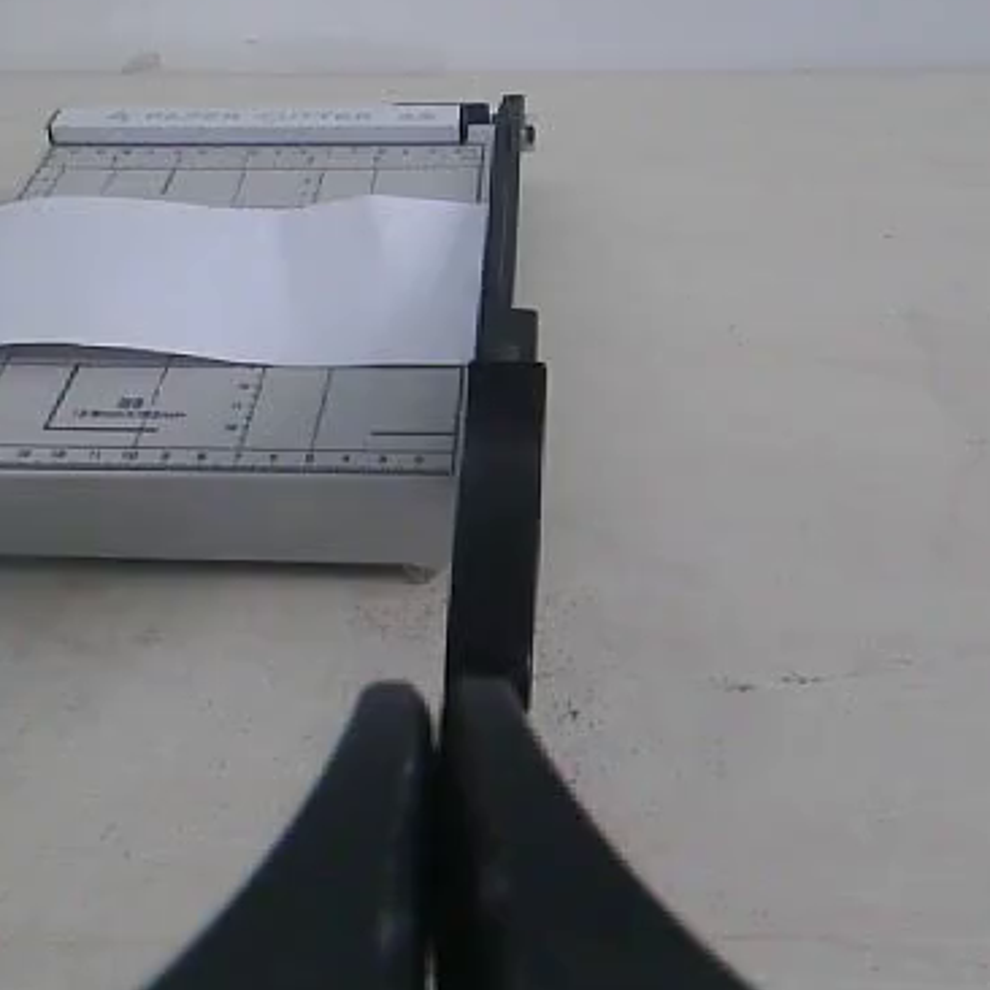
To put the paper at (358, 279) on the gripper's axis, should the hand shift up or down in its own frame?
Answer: down
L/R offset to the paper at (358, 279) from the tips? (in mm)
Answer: 23 left
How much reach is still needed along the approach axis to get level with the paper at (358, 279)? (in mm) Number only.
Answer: 328
